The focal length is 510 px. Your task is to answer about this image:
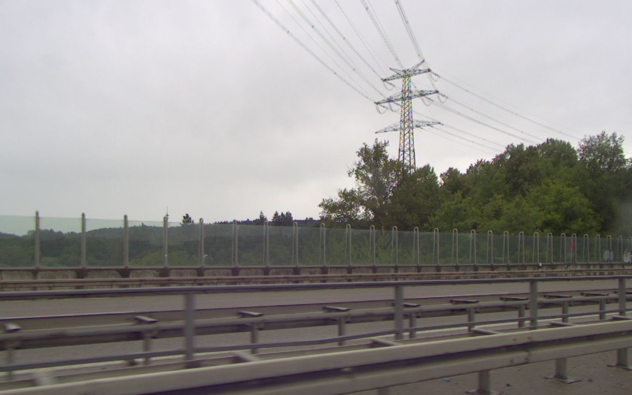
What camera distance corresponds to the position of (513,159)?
219ft

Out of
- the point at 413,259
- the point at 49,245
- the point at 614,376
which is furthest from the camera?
the point at 413,259

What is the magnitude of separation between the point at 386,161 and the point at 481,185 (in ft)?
38.5

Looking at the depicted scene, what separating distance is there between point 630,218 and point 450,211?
19259 mm

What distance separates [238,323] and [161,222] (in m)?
20.2

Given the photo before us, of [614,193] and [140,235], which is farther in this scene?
[614,193]

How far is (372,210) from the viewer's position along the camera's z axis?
64.6m

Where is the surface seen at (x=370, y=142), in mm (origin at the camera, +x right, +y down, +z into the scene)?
(6680, -6529, 65637)

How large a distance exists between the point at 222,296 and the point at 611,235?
45.4m

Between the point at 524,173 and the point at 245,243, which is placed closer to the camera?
the point at 245,243

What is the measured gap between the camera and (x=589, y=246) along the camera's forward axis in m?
53.1

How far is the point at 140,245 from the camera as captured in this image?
24280mm

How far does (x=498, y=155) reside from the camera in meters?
67.1

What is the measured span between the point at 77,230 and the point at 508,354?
2203cm

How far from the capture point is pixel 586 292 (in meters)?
10.5

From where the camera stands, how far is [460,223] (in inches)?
1990

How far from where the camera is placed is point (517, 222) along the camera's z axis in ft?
156

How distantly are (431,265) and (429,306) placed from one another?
2928cm

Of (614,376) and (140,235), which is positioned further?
(140,235)

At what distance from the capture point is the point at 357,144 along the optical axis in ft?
221

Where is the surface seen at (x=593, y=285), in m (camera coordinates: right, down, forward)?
(5.93, 1.85, 11.49)

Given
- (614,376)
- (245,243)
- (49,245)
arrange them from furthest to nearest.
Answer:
(245,243) → (49,245) → (614,376)

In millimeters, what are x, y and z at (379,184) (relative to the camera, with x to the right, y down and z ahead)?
(7787, -1531, 64883)
